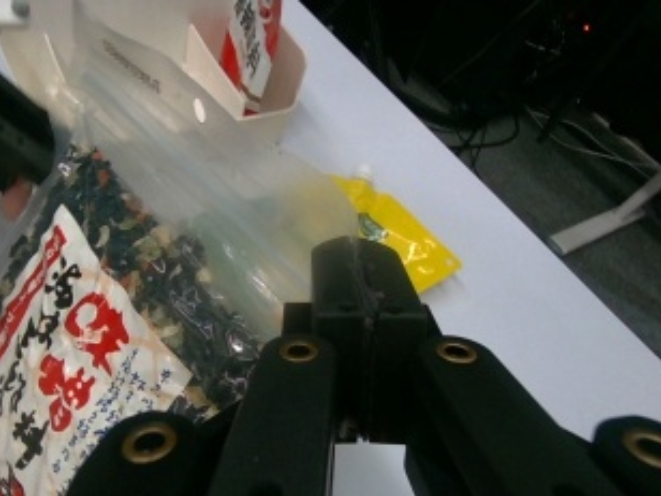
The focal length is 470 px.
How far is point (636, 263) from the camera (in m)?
1.550
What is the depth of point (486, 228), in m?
0.471
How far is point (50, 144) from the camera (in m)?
0.238
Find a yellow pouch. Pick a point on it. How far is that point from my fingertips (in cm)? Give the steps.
Where the fingertips would meet: at (340, 284), depth: about 11.2 cm
Yellow pouch: at (389, 224), depth: about 42.2 cm
Ahead = object depth - fingertip depth = 42.2 - 11.2 = 31.0 cm
Right of the fingertips: about 6.9 cm
Down from the fingertips: about -3.6 cm
Total distance = sqrt(ahead^2 + right^2 + down^2) = sqrt(31.0^2 + 6.9^2 + (-3.6)^2) = 32.0 cm
